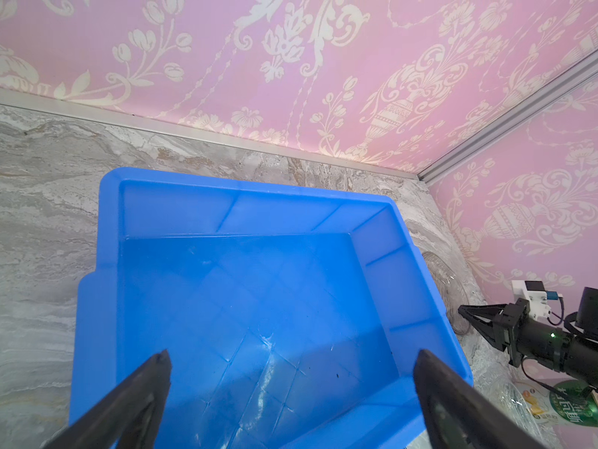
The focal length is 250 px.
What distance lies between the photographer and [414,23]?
347 mm

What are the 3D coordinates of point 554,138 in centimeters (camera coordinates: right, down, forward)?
(56.8, -18.0, 57.2)

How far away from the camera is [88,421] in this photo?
63 mm

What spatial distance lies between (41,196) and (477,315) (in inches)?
26.48

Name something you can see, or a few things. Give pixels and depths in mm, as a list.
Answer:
- green can (576,406): 435 mm

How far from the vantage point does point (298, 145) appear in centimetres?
49.9

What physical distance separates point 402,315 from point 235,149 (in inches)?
13.49

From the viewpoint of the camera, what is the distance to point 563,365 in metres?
0.383

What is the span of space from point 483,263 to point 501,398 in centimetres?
30.5

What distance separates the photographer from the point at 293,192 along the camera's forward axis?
0.276 m

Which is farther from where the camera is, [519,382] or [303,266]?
[519,382]

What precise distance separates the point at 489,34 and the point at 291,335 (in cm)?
51.9

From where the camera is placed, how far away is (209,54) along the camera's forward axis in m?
0.304

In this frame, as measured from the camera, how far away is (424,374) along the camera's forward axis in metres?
0.090

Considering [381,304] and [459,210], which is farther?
[459,210]

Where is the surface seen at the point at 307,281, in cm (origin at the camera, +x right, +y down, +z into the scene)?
(1.1, 7.3, 34.8)

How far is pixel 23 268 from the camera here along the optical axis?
20.5 centimetres
